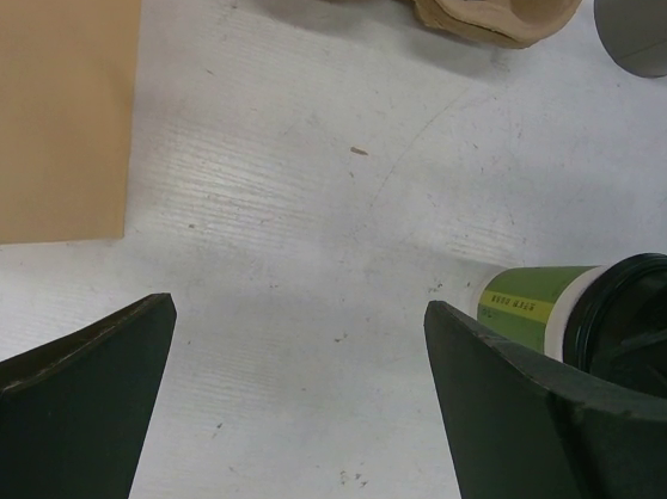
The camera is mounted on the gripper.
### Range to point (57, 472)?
The camera sees point (57, 472) at a depth of 8.3 centimeters.

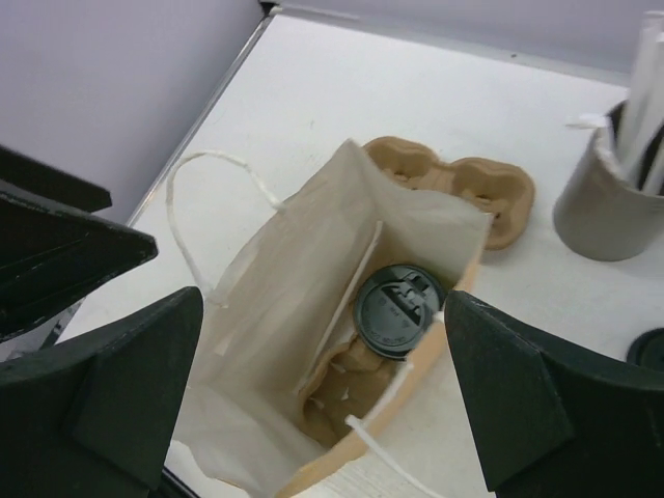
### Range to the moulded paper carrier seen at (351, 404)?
The camera sees the moulded paper carrier seen at (351, 404) at a depth of 43.9 centimeters.

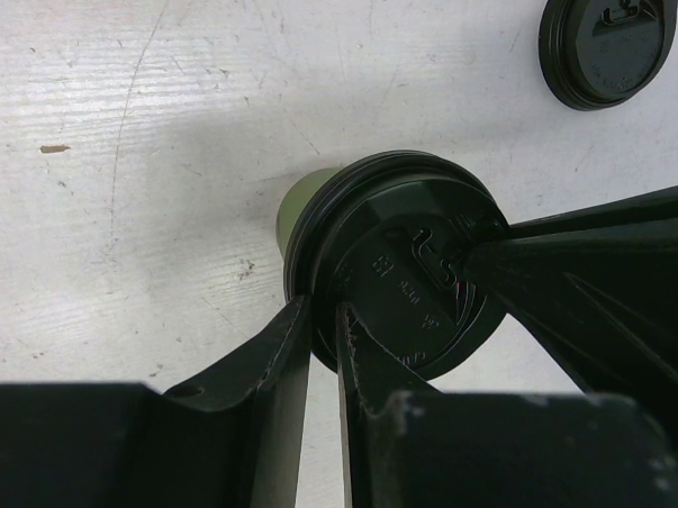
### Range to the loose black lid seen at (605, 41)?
The camera sees the loose black lid seen at (605, 41) at a depth of 26.9 centimeters.

